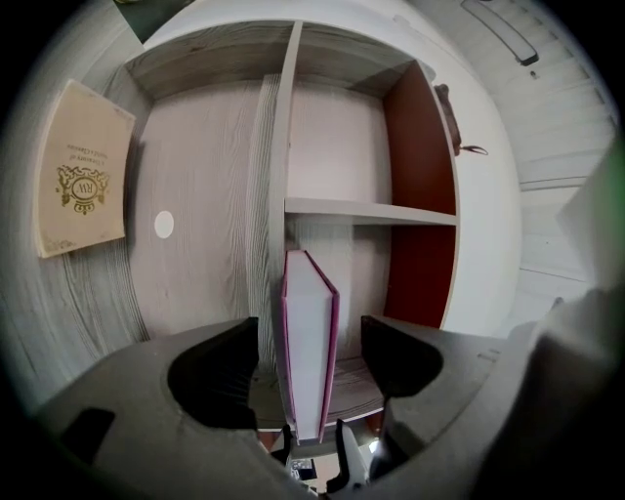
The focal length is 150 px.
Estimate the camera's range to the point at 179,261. About 20.3 centimeters.
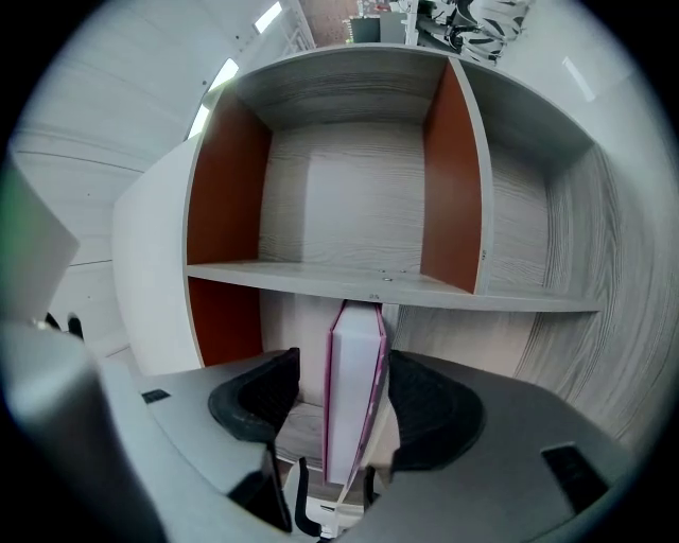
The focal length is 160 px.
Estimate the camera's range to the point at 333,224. About 25.3 centimeters.
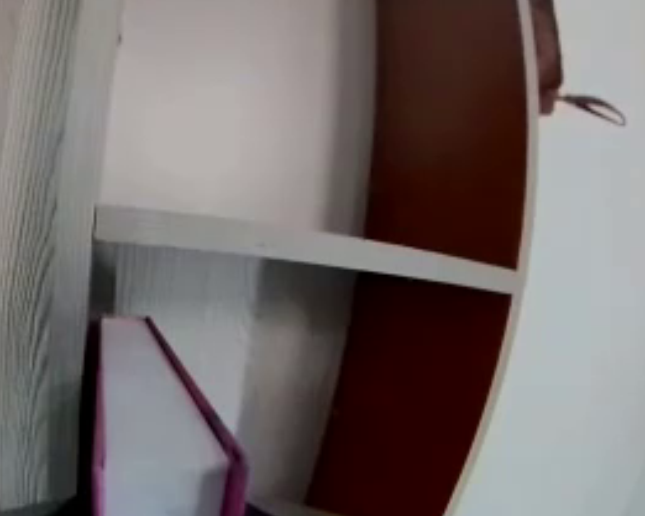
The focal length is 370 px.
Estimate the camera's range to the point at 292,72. About 26.0 centimeters.
